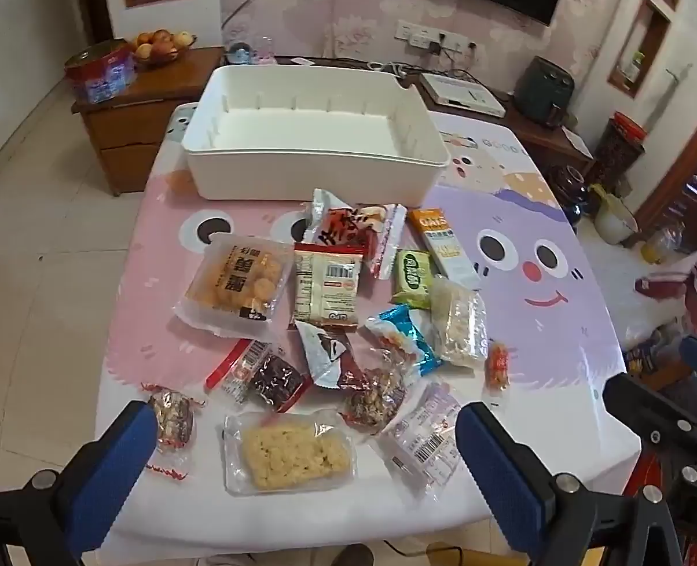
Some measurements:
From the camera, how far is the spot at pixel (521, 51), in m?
Depth: 1.315 metres.
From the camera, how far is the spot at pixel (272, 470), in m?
Depth: 0.248 metres.
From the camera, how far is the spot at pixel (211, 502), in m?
Depth: 0.244 metres.
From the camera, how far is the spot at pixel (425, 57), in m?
Depth: 1.380 metres.
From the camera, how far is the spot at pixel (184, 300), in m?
Depth: 0.304 metres.
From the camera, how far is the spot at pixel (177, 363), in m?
Depth: 0.306 metres.
